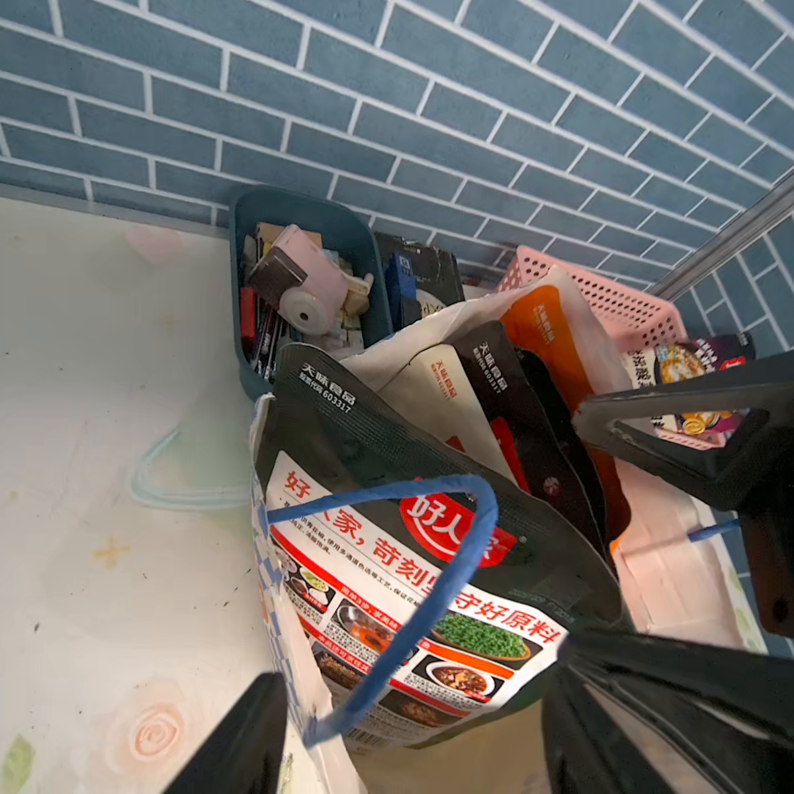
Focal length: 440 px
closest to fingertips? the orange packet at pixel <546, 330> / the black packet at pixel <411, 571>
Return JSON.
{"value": "black packet"}
